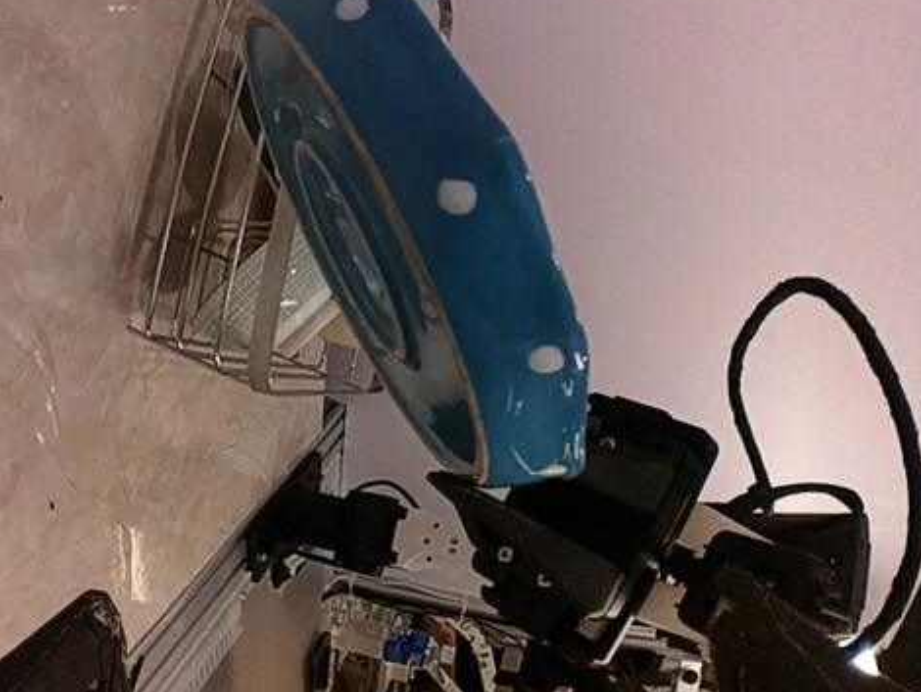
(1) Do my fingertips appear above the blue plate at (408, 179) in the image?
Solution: No.
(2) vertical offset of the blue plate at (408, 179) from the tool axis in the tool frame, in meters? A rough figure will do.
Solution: The gripper should go 0.04 m up.
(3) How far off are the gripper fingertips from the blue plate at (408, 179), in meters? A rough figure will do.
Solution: 0.09 m away.
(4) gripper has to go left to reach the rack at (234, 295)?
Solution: yes
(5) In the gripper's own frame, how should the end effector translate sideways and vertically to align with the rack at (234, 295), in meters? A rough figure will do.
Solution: Go 0.10 m left and 0.09 m down.
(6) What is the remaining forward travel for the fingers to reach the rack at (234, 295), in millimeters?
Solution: The rack at (234, 295): 288 mm.
